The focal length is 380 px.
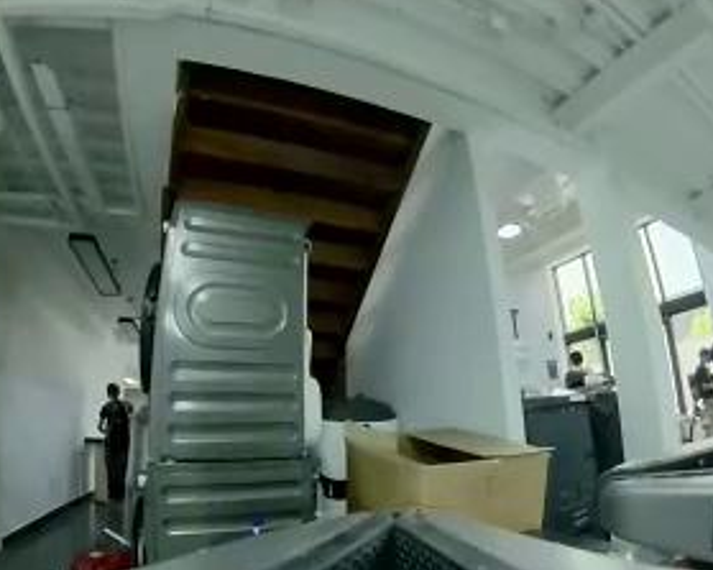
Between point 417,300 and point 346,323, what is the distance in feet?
2.455

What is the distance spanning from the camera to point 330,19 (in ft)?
4.679

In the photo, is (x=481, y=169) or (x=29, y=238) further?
(x=29, y=238)

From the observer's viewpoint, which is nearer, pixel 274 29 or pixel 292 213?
pixel 274 29

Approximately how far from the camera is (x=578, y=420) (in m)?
1.630

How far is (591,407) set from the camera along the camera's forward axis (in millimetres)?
1740

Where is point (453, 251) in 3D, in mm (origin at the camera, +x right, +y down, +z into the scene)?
(465, -165, 1822)

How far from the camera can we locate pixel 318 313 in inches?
103.39

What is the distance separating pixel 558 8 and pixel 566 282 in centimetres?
609.8

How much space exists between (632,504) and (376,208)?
2.228 meters

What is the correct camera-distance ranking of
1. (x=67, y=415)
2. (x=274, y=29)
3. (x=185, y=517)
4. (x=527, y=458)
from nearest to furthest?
(x=185, y=517), (x=527, y=458), (x=274, y=29), (x=67, y=415)

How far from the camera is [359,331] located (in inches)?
107.76

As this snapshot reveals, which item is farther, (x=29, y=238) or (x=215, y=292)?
(x=29, y=238)

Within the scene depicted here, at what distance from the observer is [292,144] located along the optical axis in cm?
194.9

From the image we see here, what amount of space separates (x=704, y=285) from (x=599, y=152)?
5.133 metres

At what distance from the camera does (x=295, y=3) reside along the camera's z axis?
139.0cm

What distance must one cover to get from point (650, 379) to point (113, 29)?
8.855ft

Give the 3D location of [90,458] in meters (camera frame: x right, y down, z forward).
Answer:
(-3.289, 2.027, 3.925)

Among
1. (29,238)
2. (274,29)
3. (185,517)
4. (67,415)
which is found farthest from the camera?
(67,415)

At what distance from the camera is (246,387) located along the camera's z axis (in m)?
1.108

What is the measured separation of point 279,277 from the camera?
49.86 inches

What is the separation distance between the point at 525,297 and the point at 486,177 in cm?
501.8

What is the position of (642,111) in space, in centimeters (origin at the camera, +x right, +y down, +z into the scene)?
(162.8, -105.9, 184.0)
